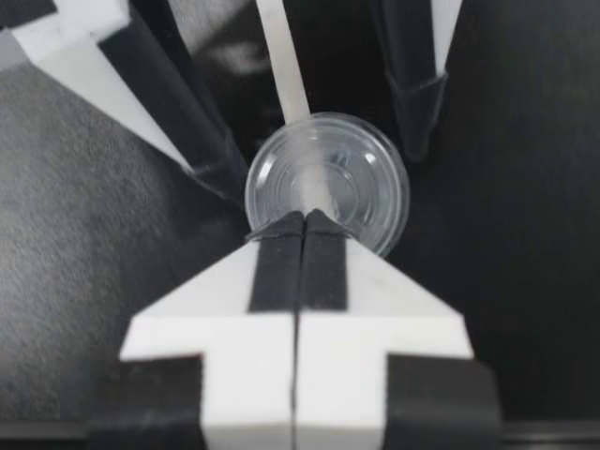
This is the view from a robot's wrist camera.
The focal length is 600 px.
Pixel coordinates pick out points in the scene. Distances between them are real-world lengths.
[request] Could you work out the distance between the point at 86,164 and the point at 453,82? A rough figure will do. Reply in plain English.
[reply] It's about 0.13 m.
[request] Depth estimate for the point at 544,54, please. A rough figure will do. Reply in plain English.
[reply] About 0.19 m from the camera.
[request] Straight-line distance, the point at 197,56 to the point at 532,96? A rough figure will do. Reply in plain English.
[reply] roughly 0.12 m
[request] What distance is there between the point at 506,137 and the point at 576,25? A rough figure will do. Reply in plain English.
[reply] That's roughly 0.04 m.
